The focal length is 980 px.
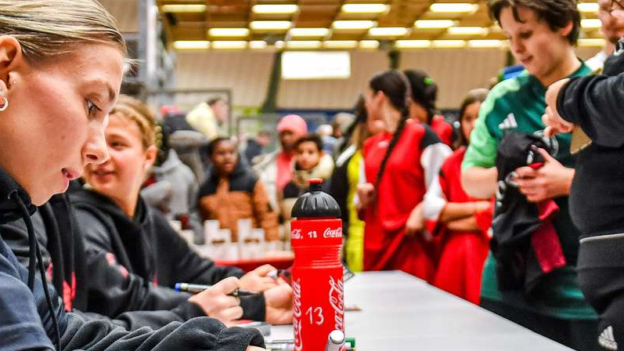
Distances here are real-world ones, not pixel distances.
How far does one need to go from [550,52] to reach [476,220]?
1018 mm

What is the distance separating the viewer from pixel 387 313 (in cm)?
201

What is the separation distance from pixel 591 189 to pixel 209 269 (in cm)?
176

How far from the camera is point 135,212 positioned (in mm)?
2846

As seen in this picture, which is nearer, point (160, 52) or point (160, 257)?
point (160, 257)

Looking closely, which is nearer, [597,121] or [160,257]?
[597,121]

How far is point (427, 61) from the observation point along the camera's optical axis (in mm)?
20494

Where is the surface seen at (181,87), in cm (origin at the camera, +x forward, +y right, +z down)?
(1983, -255, -175)

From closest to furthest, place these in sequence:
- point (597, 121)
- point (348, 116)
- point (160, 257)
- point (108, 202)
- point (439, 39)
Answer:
point (597, 121) < point (108, 202) < point (160, 257) < point (348, 116) < point (439, 39)

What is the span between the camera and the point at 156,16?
1349 cm

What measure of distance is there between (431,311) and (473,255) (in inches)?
56.6

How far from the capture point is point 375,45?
19847 mm

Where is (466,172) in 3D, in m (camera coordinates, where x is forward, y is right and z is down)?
(2.86, 0.46, -0.01)

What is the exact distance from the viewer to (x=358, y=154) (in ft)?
14.2

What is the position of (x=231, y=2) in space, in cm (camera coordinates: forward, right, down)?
(1486, -118, -259)

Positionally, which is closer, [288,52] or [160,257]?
[160,257]

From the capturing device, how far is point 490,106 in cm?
274

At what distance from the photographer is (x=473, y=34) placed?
1881 centimetres

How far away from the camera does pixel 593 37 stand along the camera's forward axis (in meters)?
17.5

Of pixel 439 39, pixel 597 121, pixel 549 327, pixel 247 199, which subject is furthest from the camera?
pixel 439 39

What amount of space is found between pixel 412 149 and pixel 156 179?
3.56 m

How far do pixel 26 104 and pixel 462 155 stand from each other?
2948mm

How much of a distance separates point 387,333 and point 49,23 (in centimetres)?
86
